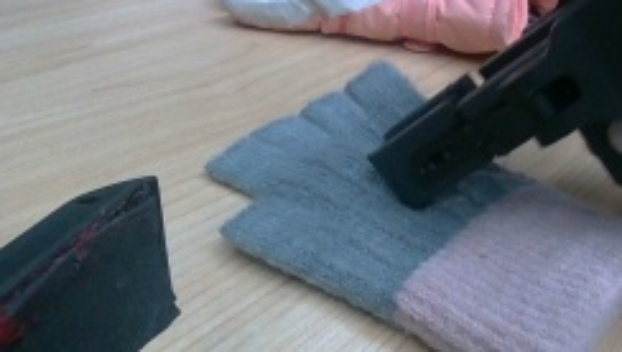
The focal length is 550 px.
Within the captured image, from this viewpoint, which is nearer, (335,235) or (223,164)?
(335,235)

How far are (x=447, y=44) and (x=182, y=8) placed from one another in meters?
0.187

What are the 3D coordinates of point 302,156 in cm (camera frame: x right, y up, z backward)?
(-0.3, 0.7, -21.6)

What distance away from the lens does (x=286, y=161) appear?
0.215 metres

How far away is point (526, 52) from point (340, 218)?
82 mm

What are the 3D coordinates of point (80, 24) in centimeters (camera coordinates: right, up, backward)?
(-14.2, 9.5, -36.6)

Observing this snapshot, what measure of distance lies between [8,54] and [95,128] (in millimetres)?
109

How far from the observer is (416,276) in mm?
159

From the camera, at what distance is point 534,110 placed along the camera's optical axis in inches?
5.75

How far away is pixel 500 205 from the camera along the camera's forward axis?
18.1 cm

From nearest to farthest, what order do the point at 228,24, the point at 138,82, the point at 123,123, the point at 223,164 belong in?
the point at 223,164, the point at 123,123, the point at 138,82, the point at 228,24

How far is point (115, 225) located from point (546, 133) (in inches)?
4.57

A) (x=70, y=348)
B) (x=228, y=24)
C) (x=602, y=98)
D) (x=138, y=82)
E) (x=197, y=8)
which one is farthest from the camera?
(x=197, y=8)

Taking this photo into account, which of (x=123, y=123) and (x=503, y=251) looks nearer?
(x=503, y=251)

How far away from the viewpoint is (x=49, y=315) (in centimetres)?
6.6

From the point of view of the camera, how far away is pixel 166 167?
0.762ft

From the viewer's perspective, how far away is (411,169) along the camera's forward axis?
0.595 ft

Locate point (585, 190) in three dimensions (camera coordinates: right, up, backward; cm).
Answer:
(11.3, -0.6, -21.5)

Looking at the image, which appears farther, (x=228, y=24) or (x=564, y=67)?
(x=228, y=24)

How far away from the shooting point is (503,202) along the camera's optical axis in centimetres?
18.2

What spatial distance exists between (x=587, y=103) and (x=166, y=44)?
0.261m

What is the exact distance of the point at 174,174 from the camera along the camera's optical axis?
0.747ft

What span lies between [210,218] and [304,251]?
0.153 feet
